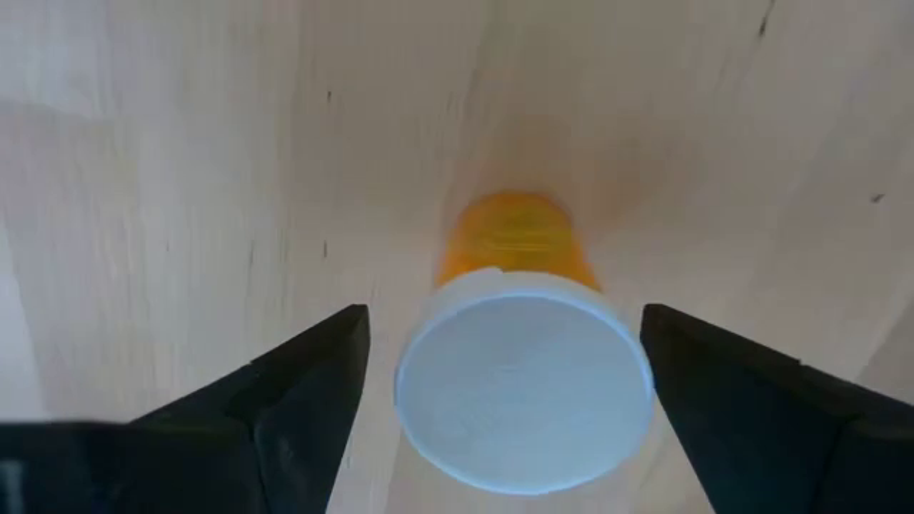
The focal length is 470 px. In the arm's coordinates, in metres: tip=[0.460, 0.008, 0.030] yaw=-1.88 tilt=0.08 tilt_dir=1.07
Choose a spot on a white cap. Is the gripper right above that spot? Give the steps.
White cap: at (524, 386)
Going straight down, the gripper lands at: (497, 334)
Error right in the image ≈ 0.004 m
Error up in the image ≈ 0.007 m (measured in the arm's xy plane; from this camera angle, the point appears below the landing spot)
Image right, in the arm's axes = (cos(yaw), sin(yaw)) = (cos(-1.88), sin(-1.88)) = (-0.304, -0.953)
Image up, in the arm's axes = (-sin(yaw), cos(yaw)) = (0.953, -0.304)
Move = error right × image right + error up × image up = 0.004 × (-0.304, -0.953) + 0.007 × (0.953, -0.304) = (0.005, -0.006) m
Target = tip + move = (0.460, 0.008) + (0.005, -0.006) = (0.465, 0.002) m
Distance to move = √(0.005² + (-0.006)²) = 0.008 m
Lined up (within 0.02 m)? 0.008 < 0.02, so yes
